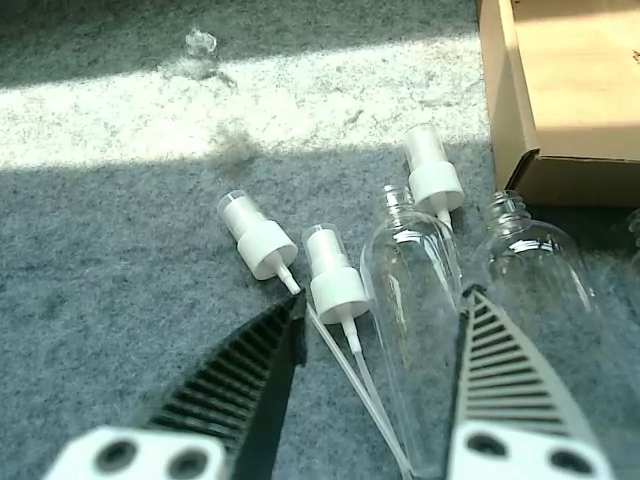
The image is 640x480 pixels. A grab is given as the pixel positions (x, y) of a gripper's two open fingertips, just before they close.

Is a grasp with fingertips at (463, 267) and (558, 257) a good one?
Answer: Yes

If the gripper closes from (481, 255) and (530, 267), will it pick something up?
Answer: No

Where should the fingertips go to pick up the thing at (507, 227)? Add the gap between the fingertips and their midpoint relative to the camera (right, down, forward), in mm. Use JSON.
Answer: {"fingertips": [[453, 211], [567, 277]], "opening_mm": 54, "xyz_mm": [82, 1, 196]}

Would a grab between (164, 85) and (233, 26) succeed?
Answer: Yes

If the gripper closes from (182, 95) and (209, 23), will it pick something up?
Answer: Yes

